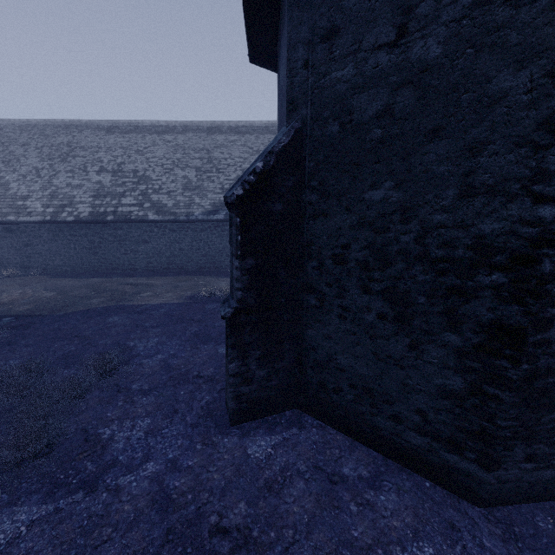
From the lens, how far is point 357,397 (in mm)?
4578

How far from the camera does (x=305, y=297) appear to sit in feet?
15.6

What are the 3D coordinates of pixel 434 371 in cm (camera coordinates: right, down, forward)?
(211, 126, 372)

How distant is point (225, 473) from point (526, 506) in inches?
166

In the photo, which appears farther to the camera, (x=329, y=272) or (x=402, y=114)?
(x=329, y=272)

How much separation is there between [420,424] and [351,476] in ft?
4.28

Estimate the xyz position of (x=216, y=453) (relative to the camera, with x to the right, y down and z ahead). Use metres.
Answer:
(-1.01, 2.91, 4.58)

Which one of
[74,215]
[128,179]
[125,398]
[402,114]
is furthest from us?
[128,179]

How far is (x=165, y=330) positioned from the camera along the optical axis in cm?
877

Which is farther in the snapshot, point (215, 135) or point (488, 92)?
point (215, 135)

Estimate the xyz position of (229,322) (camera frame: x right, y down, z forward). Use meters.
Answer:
(-0.79, 0.73, 4.56)

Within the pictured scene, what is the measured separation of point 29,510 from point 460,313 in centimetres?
623

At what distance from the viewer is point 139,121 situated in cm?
1916

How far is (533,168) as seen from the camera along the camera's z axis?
2703 mm

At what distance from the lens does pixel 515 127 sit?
107 inches

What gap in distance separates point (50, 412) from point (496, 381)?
738 centimetres

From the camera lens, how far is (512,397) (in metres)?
3.26

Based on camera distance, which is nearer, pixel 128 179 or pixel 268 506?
pixel 268 506

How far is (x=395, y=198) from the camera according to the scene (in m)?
3.53

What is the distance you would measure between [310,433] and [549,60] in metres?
5.65

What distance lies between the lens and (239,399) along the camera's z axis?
5020 mm

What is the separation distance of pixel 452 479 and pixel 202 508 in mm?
3498

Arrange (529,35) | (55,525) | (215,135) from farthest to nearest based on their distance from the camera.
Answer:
(215,135) > (55,525) > (529,35)
